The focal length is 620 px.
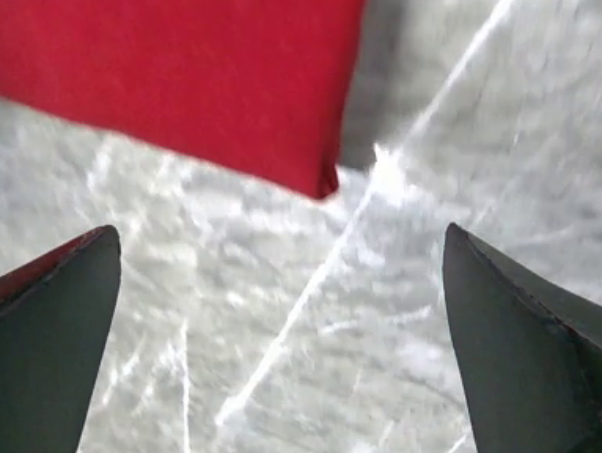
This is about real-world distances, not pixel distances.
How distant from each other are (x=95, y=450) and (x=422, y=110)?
0.250 metres

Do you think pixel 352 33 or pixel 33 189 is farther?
pixel 33 189

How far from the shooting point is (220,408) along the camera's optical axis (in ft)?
0.916

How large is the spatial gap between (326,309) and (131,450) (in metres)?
0.146

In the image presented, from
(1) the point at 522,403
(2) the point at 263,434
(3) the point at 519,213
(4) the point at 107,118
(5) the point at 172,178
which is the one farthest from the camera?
(2) the point at 263,434

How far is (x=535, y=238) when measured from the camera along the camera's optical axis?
19.4cm

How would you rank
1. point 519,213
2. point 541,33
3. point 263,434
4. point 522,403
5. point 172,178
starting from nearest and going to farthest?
point 522,403 → point 541,33 → point 519,213 → point 172,178 → point 263,434

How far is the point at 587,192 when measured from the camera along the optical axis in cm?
18.2

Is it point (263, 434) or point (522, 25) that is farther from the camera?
point (263, 434)

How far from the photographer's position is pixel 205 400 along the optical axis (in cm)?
28.2

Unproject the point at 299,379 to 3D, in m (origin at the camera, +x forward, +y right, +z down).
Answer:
(0.254, -0.001, 0.061)

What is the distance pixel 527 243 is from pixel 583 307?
0.104 meters

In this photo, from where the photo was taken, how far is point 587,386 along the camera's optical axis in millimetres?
74

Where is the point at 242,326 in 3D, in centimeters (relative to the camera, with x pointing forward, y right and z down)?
(25.8, -2.4, 4.0)

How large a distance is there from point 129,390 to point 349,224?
5.94 inches

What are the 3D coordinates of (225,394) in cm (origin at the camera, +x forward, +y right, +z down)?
(27.5, -3.3, 7.2)

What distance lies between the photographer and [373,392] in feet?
0.788

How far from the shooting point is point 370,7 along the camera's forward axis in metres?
0.192

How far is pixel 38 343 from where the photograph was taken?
106mm

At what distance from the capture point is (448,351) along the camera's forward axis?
22.1cm

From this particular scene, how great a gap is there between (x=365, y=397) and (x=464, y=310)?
0.406 ft

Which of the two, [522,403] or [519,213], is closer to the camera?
[522,403]

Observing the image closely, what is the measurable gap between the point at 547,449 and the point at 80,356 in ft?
0.284
